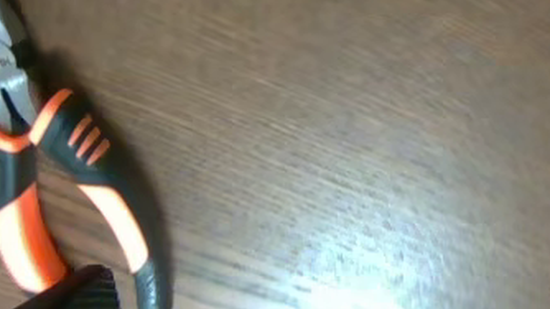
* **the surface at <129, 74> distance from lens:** 18.4 centimetres
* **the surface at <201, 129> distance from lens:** 19.2 centimetres
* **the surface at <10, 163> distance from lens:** 18.3 centimetres
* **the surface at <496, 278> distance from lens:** 21.4 centimetres
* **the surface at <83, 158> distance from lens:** 18.0 centimetres
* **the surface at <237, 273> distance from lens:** 21.7 centimetres
